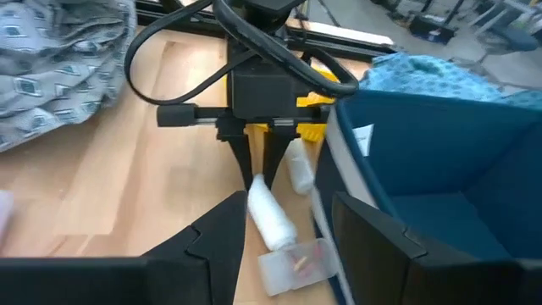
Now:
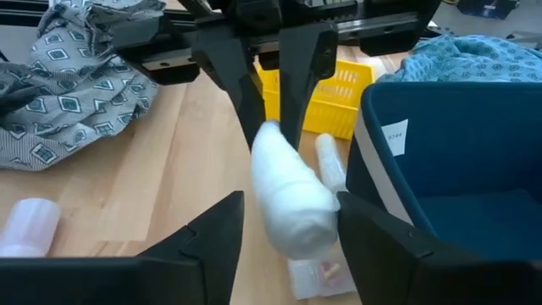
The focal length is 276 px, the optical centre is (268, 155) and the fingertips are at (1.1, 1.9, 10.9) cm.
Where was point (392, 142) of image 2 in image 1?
[360, 144]
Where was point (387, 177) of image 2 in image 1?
[359, 175]
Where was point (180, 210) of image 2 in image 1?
[149, 205]
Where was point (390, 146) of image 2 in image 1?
[360, 147]
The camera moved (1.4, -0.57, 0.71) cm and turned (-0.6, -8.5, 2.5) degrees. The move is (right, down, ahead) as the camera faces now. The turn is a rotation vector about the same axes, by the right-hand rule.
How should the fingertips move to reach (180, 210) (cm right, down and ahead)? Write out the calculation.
Match in image 1: (149, 205)
Lens distortion: small
Without the rotation = (149, 205) rotated by (0.6, 8.5, -2.5) degrees = (197, 204)
Shift in x = 197 - 180 = 17 px
Pixels from centre = 197 - 268 = -71 px
Depth = (focal length × move right - pixels from centre × move ahead) / shift = (276 × 1.4 - (-71) × 0.71) / 17 = (386.4 - (-50.41)) / 17 = 436.81 / 17 = 25.7 cm
Right of the camera = (x - centre x) × depth / focal length = (180 - 268) × 25.7 / 276 = -8.2 cm
Down from the camera = (y - centre y) × depth / focal length = (210 - 155) × 25.7 / 276 = 5.1 cm
From the fingertips = (right, down, depth) - fingertips = (-8.2, 5.1, 25.7) - (1.1, 1.9, 10.9) = (-9.3, 3.2, 14.8) cm
If I closed now, would that point be between the fingertips? no
